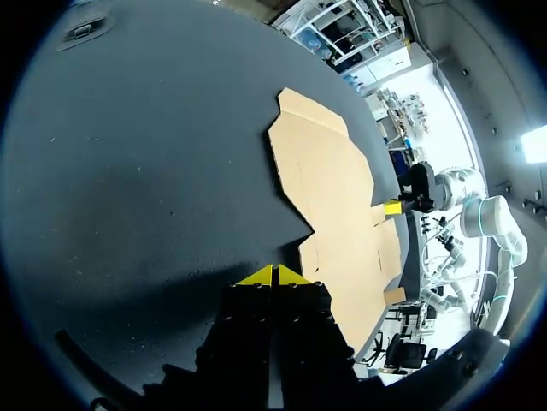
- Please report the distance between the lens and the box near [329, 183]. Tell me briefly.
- The box near [329, 183] sits about 0.212 metres away.
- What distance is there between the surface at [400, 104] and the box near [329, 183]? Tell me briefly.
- Best guess: 4.933 metres.
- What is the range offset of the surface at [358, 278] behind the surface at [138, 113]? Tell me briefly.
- About 0.131 metres further away.
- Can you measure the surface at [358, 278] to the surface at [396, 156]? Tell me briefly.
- It comes to 4.265 metres.
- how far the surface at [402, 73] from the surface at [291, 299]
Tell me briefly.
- Looks like 4.827 metres.
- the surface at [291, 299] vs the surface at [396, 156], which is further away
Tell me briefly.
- Farther: the surface at [396, 156]
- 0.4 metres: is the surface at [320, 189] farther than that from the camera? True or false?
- False.
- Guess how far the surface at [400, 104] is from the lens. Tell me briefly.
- It's roughly 3.228 metres from the lens.
